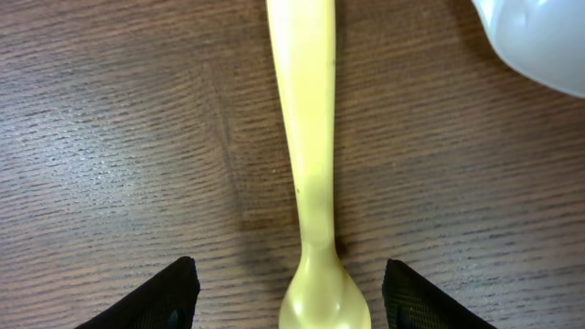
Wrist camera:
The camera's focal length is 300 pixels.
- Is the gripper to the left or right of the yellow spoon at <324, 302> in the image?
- left
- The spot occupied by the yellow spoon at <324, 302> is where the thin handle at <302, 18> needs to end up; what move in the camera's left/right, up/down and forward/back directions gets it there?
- right: 8 mm, down: 94 mm, forward: 11 mm
